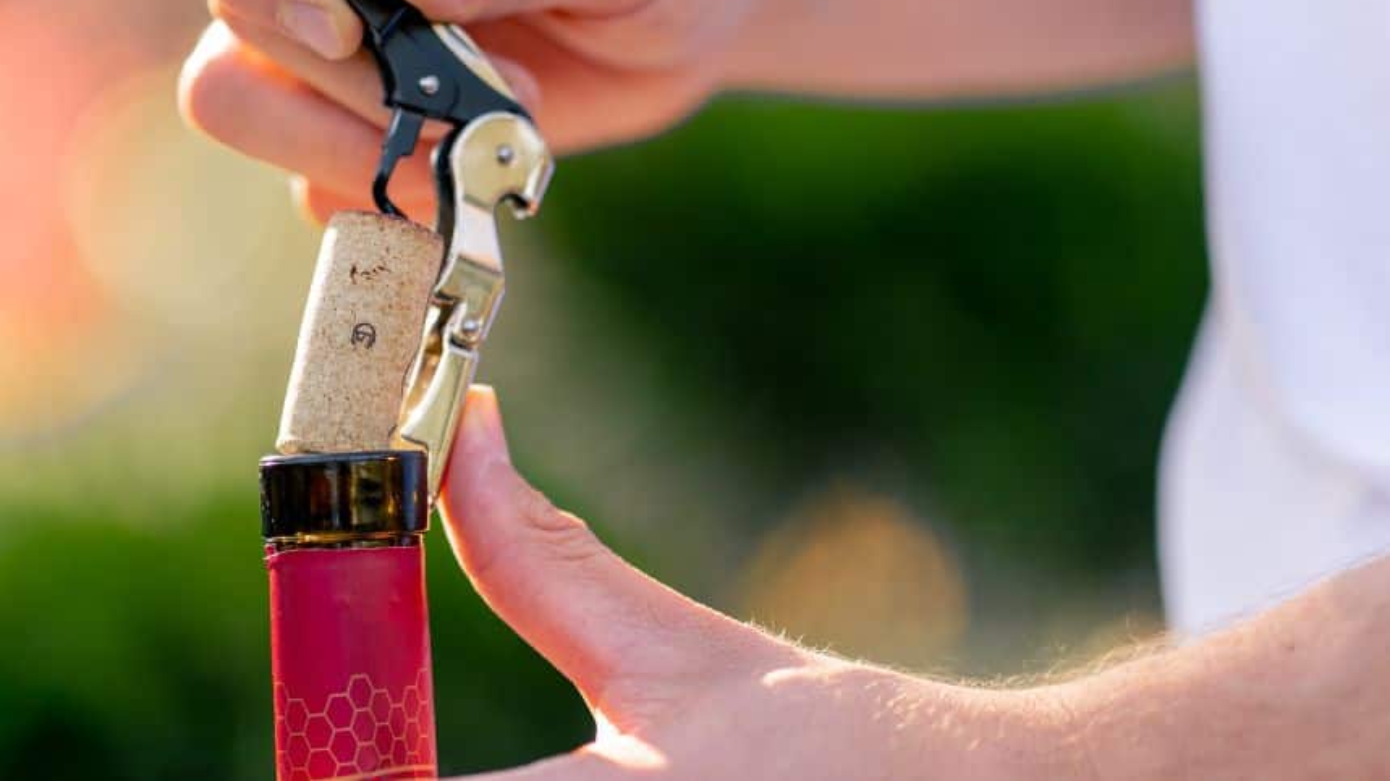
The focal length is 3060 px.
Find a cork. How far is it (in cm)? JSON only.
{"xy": [358, 333], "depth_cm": 51.7}
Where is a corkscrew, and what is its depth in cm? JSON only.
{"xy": [402, 62], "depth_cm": 56.4}
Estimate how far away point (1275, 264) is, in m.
0.70
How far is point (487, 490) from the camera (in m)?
0.53
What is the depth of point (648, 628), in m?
0.51
